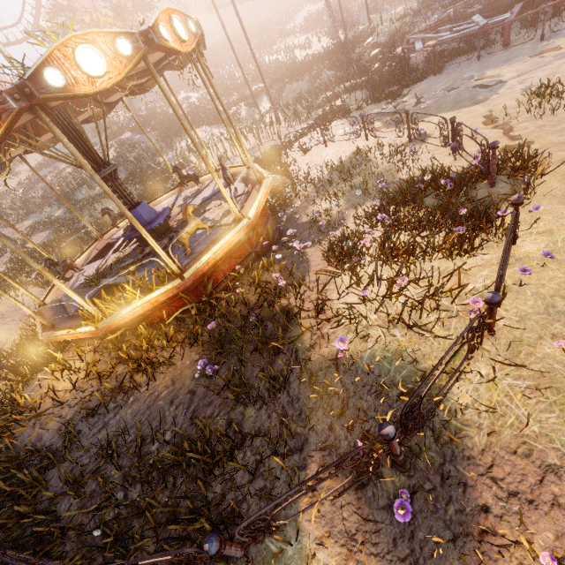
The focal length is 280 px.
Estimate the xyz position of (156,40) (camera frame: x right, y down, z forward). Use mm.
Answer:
(-2056, -3961, 4617)

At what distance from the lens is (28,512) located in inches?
166

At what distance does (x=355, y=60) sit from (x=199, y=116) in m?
14.6

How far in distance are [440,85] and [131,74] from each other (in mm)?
11908

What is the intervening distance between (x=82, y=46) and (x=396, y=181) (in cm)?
687

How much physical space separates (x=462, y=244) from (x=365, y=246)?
1773 millimetres

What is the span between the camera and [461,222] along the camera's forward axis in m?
5.43

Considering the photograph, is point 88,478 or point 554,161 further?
point 554,161

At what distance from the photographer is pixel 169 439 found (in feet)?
14.5

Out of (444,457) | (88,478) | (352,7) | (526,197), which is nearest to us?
(444,457)

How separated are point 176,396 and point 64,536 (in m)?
2.31

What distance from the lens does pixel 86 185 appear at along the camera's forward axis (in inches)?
886

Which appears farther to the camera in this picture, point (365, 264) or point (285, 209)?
point (285, 209)

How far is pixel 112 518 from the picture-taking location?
12.7 feet

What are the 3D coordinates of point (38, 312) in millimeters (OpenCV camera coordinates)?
(-6838, 829, 7914)

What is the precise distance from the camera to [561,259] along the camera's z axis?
4.20 m

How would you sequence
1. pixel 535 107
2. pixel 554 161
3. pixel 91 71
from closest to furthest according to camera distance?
pixel 91 71, pixel 554 161, pixel 535 107

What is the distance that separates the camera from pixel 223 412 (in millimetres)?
4301

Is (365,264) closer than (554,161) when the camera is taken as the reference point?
Yes

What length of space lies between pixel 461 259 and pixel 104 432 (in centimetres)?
688

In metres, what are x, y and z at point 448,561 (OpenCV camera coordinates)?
(1.68, 2.84, 2.87)

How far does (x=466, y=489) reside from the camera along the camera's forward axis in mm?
3160

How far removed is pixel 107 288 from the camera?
25.4 feet
